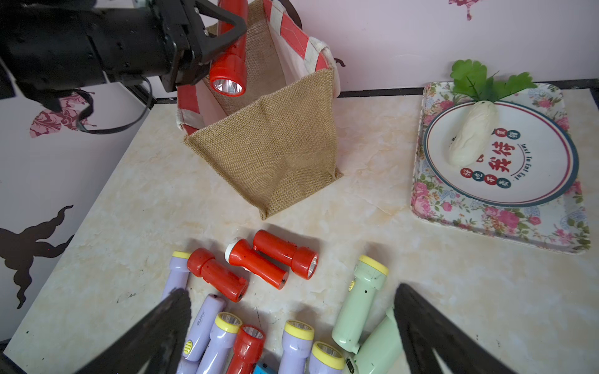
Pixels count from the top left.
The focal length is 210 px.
[request] How long does the white radish measure from end to end?
[reply] I make the white radish about 12.1 cm.
